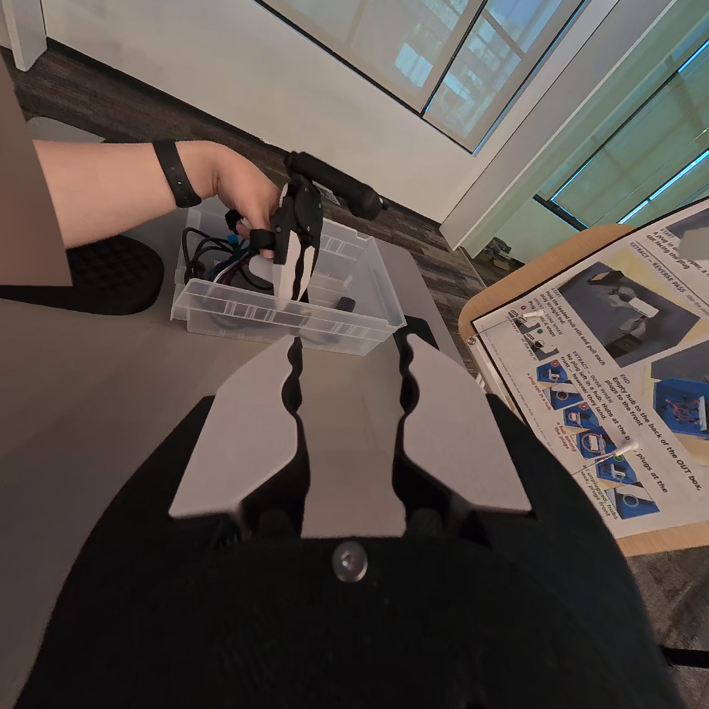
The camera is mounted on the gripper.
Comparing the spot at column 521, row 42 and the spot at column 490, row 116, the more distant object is the spot at column 490, row 116.
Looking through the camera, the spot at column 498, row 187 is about 293 cm away.
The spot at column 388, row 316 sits 47 cm from the camera.
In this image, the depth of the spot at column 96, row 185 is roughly 29 cm.
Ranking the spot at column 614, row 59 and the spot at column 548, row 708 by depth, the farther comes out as the spot at column 614, row 59.
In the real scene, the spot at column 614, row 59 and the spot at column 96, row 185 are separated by 353 cm, point to point.
